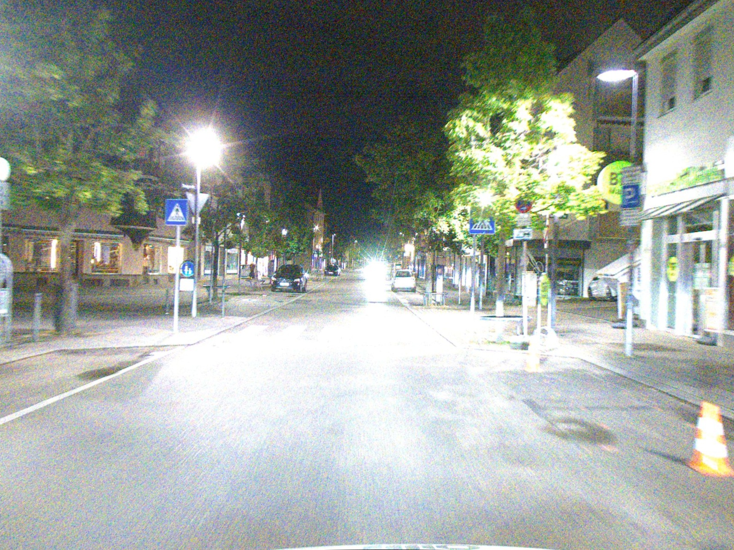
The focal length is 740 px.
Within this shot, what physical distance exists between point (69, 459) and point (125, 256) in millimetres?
41175

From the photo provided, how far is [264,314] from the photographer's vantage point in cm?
2630

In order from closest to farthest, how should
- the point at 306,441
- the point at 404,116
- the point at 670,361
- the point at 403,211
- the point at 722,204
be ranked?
1. the point at 306,441
2. the point at 670,361
3. the point at 722,204
4. the point at 403,211
5. the point at 404,116

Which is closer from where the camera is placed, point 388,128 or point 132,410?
point 132,410

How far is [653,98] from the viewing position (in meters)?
19.4

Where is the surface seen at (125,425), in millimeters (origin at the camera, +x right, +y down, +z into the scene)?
(-2430, 1442, 7536)

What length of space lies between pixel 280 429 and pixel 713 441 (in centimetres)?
413

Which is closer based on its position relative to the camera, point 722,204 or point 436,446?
point 436,446

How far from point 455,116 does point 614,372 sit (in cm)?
685

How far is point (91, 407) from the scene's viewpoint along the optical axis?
8426mm

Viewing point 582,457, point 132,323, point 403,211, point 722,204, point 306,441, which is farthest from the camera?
point 403,211

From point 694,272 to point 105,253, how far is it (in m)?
41.7

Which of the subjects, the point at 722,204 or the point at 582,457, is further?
the point at 722,204

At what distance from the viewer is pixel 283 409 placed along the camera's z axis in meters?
8.51

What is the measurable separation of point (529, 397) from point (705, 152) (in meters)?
9.75

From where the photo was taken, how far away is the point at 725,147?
50.4ft

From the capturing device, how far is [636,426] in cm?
757

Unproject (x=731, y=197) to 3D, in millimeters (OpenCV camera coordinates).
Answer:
(7474, -1509, 14996)

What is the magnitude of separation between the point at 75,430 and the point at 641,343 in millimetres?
12182

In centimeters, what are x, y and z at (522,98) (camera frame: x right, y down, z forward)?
(327, -353, 1548)

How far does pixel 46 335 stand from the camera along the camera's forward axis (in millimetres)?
16436

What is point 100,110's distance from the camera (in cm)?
1773

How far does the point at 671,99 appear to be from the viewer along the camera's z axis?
725 inches
